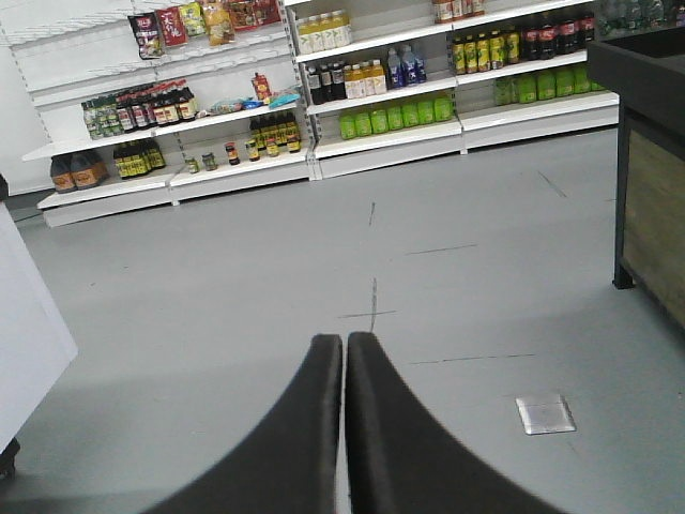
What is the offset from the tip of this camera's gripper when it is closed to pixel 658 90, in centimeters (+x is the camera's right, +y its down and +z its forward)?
(66.0, -34.3, 98.4)

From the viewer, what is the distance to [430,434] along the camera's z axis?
7.8cm

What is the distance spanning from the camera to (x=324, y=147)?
11.018 feet

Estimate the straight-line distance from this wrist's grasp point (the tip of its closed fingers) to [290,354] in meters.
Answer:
1.632

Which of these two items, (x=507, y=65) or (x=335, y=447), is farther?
(x=507, y=65)

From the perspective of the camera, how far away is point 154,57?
11.029ft

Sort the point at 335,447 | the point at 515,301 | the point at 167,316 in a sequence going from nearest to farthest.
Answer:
the point at 335,447 → the point at 515,301 → the point at 167,316

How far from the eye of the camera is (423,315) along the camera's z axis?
5.771 ft

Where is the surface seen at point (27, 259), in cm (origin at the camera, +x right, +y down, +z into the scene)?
(-72.2, 4.3, 123.2)

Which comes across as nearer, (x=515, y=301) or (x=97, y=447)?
(x=97, y=447)

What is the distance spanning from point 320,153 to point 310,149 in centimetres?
13.5

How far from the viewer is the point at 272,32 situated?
3309 mm

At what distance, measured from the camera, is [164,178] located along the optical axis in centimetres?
347.7

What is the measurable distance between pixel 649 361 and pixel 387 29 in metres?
2.542

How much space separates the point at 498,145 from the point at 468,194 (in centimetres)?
74.3

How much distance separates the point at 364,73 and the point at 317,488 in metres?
3.177

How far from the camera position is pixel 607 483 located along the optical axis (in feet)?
3.612

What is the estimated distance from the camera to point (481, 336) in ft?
5.241

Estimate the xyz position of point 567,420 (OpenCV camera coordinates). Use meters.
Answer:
(0.538, 0.425, 1.261)

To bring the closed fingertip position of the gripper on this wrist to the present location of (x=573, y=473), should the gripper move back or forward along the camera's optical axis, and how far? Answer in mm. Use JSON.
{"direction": "forward", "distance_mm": 1016}

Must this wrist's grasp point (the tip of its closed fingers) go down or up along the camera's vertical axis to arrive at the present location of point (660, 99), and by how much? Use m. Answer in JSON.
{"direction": "up", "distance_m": 0.325}

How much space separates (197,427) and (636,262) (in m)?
1.326

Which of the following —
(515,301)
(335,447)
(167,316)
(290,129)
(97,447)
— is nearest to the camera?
(335,447)

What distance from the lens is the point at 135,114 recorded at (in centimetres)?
332.5

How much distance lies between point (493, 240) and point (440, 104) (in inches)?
55.05

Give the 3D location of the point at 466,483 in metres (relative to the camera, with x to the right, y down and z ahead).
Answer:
(0.015, 0.029, 0.065)

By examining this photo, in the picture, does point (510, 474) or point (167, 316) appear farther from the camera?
point (167, 316)
